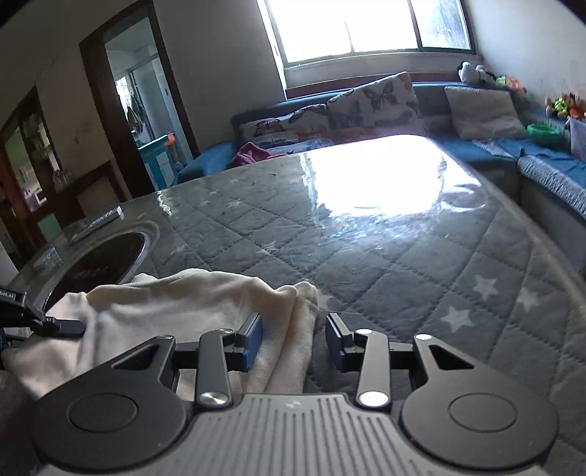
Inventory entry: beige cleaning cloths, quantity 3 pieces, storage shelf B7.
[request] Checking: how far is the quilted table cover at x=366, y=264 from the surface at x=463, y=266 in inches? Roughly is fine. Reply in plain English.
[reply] Looks like 3 in.
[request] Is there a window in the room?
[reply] Yes, there is a bright window on the back wall.
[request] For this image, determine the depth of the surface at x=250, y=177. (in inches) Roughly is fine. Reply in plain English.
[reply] Approximately 20 in.
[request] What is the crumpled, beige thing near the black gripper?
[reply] It is a piece of cloth.
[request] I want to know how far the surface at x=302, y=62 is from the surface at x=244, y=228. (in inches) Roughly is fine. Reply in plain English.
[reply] My estimate is 102 in.
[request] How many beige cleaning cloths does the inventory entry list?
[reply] The entry lists 3 pieces.
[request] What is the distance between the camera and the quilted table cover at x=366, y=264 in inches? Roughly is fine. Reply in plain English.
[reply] 9 in.
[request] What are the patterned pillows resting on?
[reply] The blue sofa
